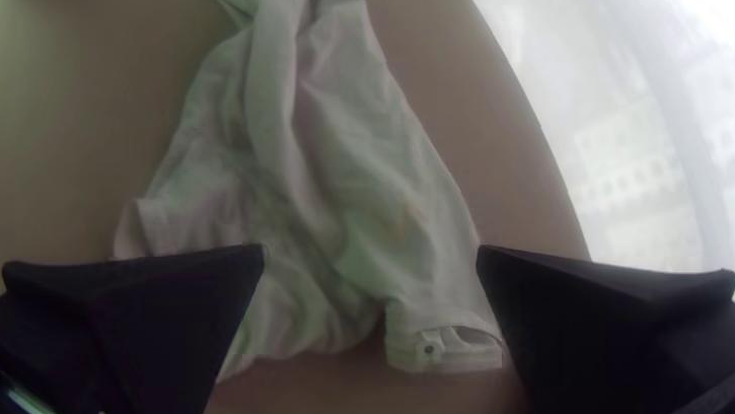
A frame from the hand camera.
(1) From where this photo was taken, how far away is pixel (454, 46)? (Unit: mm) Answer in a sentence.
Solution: Pixel (454, 46) appears at a camera distance of 417mm.
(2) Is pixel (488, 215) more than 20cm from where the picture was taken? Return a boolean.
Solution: True
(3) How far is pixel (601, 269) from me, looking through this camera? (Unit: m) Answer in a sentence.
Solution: The range from the camera to pixel (601, 269) is 0.06m.
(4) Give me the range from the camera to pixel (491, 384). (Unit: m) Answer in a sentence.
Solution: Pixel (491, 384) lies at roughly 0.32m from the camera.
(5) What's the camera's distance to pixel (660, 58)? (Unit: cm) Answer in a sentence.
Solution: The distance between the lens and pixel (660, 58) is 40cm.
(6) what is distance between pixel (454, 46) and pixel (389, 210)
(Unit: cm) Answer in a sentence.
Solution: The segment joining pixel (454, 46) and pixel (389, 210) has a length of 28cm.
